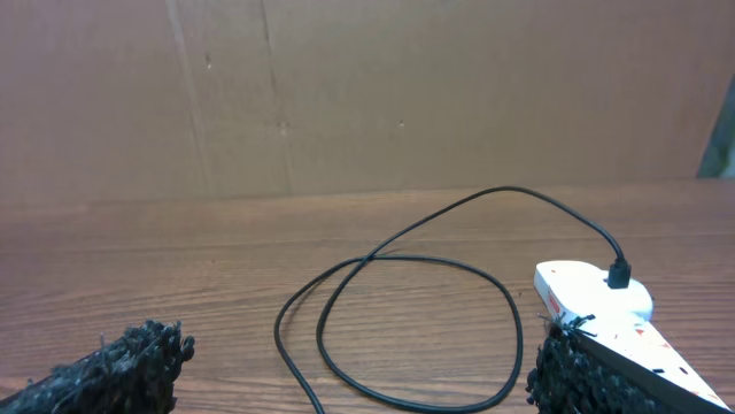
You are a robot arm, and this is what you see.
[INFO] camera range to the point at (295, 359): 12.8 inches
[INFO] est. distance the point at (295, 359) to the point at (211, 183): 16.8 inches
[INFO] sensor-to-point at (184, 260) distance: 19.1 inches
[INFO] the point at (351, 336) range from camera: 13.6 inches
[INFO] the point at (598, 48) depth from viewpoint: 20.7 inches
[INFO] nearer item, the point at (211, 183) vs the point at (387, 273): the point at (387, 273)
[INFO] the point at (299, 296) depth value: 15.8 inches
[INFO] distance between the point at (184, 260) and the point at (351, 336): 10.5 inches
